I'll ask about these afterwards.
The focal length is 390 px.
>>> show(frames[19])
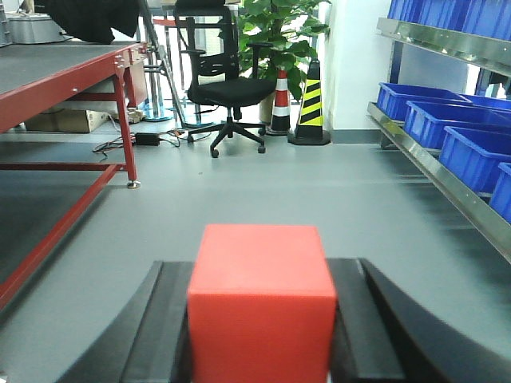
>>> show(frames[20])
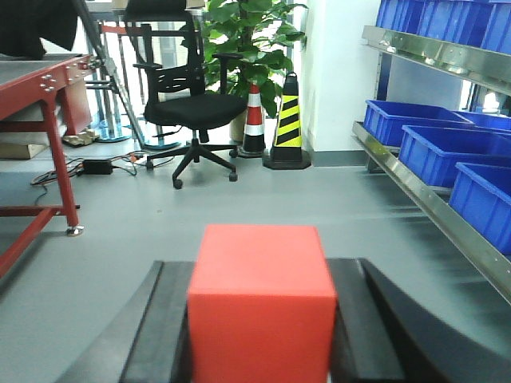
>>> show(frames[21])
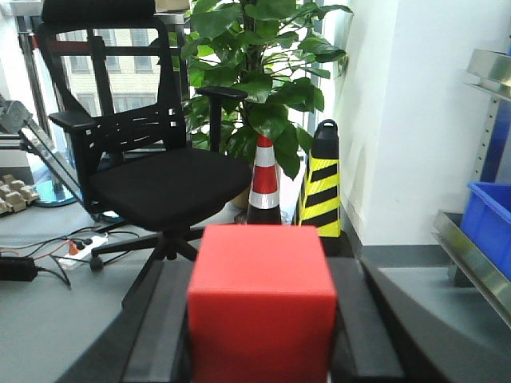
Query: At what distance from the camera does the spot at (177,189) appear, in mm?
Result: about 1344 millimeters
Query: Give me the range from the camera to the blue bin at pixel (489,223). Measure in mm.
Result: about 1172 millimeters
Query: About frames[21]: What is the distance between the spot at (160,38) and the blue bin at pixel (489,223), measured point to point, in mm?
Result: about 1366 millimeters
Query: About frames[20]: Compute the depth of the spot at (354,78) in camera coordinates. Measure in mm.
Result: about 2513 millimeters
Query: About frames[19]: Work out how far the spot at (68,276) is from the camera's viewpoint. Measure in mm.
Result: about 1676 millimeters
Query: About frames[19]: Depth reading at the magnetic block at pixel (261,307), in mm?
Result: about 86 millimeters
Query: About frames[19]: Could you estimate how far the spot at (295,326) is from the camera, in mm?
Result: about 87 millimeters
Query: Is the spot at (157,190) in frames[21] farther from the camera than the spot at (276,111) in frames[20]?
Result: no
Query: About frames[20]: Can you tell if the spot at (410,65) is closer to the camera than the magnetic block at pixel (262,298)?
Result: no
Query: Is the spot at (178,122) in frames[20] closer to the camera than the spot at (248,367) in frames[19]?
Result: no
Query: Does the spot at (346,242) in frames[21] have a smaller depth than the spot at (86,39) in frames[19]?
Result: yes
